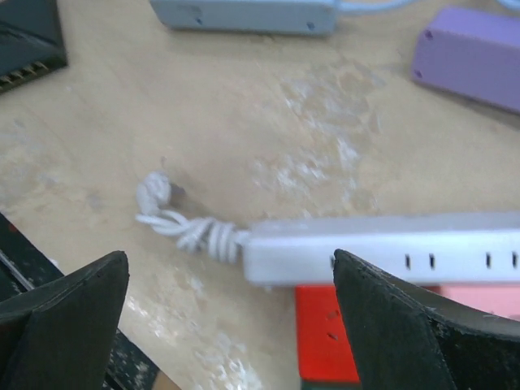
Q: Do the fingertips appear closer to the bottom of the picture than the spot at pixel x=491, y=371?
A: no
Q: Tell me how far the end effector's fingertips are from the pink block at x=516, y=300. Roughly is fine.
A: 16 centimetres
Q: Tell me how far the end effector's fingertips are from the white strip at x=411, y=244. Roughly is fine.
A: 11 centimetres
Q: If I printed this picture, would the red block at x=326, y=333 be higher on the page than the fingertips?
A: no
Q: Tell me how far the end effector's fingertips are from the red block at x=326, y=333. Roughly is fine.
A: 10 centimetres
